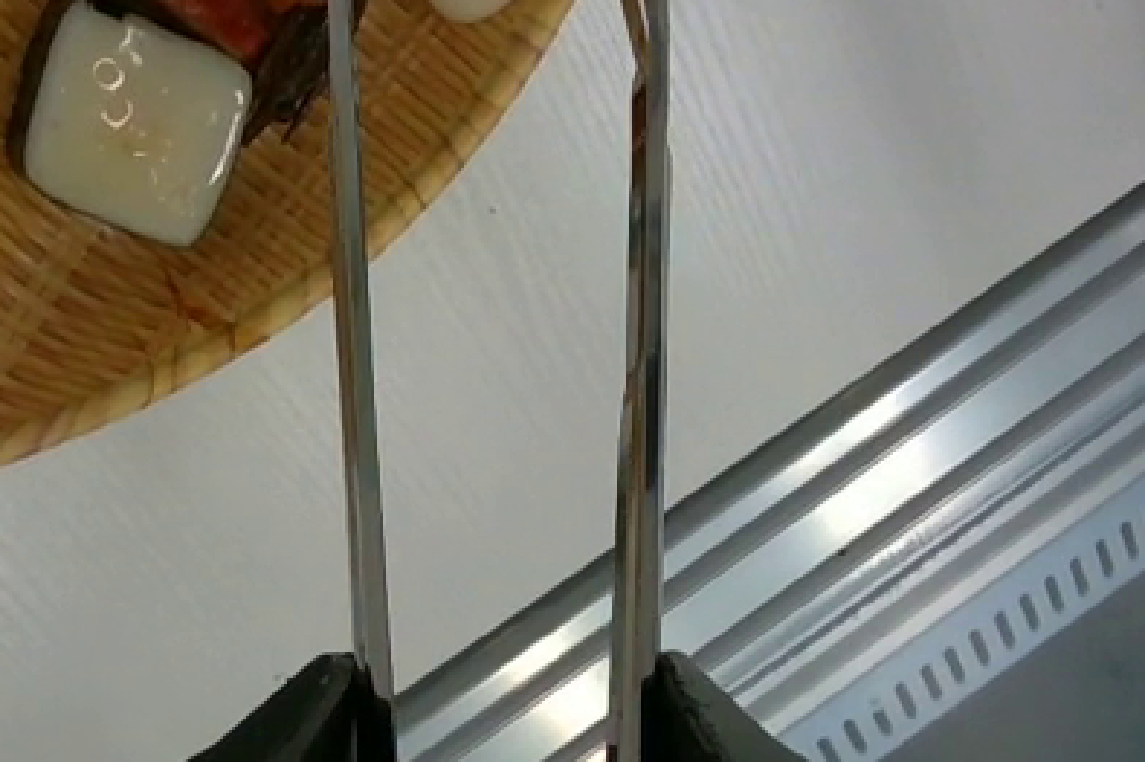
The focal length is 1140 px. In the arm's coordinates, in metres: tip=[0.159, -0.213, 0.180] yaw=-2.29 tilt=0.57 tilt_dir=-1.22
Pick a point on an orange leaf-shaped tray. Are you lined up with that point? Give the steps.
Orange leaf-shaped tray: at (36, 323)
Going straight down, the gripper lands at: (318, 380)
Offset right in the picture ≈ -0.066 m
Offset up in the picture ≈ 0.025 m
Picture right, in the arm's axes = (cos(yaw), sin(yaw)) = (cos(-2.29), sin(-2.29)) = (-0.659, -0.752)
Picture up, in the arm's axes = (-sin(yaw), cos(yaw)) = (0.752, -0.659)
Move = offset right × picture right + offset up × picture up = -0.066 × (-0.659, -0.752) + 0.025 × (0.752, -0.659) = (0.062, 0.033) m
Goal = tip + move = (0.159, -0.213) + (0.062, 0.033) = (0.221, -0.180) m
Length of the move = √(0.062² + 0.033²) = 0.070 m
Lined up (within 0.02 m)? 0.070 ≥ 0.02, so no
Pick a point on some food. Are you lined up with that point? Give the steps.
Food: at (140, 105)
Going straight down, the gripper lands at: (318, 380)
Offset right in the picture ≈ -0.038 m
Offset up in the picture ≈ 0.071 m
Picture right, in the arm's axes = (cos(yaw), sin(yaw)) = (cos(-2.29), sin(-2.29)) = (-0.659, -0.752)
Picture up, in the arm's axes = (-sin(yaw), cos(yaw)) = (0.752, -0.659)
Move = offset right × picture right + offset up × picture up = -0.038 × (-0.659, -0.752) + 0.071 × (0.752, -0.659) = (0.078, -0.018) m
Goal = tip + move = (0.159, -0.213) + (0.078, -0.018) = (0.237, -0.231) m
Length of the move = √(0.078² + (-0.018)²) = 0.080 m
Lined up (within 0.02 m)? 0.080 ≥ 0.02, so no
